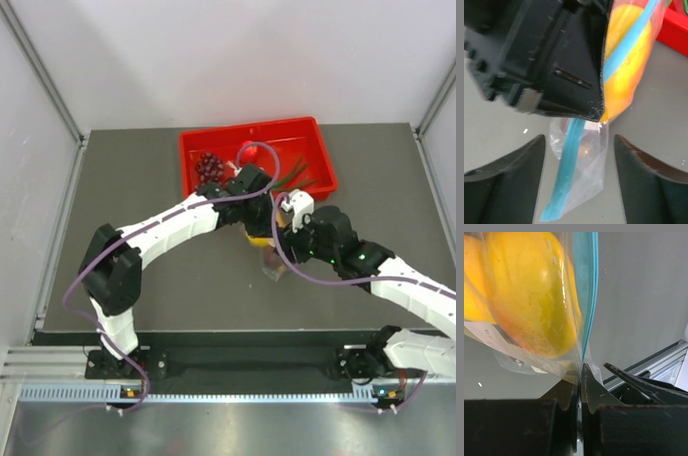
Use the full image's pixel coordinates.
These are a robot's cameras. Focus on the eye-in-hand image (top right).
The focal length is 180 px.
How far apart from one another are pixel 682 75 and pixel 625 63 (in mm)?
177

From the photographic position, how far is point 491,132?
0.297m

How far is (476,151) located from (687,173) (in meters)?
0.305

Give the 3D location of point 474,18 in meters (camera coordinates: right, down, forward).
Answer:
(-0.038, -0.035, 0.069)

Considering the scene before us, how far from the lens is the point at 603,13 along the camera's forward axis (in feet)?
0.310

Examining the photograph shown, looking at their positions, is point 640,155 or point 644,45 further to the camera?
point 644,45

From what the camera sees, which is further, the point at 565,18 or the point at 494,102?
the point at 494,102

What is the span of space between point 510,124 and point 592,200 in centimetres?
17.2

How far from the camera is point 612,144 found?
0.906ft

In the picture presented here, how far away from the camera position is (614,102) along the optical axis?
0.170 m

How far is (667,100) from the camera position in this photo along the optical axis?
276 mm

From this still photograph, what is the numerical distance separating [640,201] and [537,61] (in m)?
0.076

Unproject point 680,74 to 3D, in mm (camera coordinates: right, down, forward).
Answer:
(165, -58, 279)

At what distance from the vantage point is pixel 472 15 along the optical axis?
6.8cm

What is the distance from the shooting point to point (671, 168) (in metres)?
0.081

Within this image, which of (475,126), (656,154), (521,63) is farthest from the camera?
(475,126)

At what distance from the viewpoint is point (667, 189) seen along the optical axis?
0.056 meters
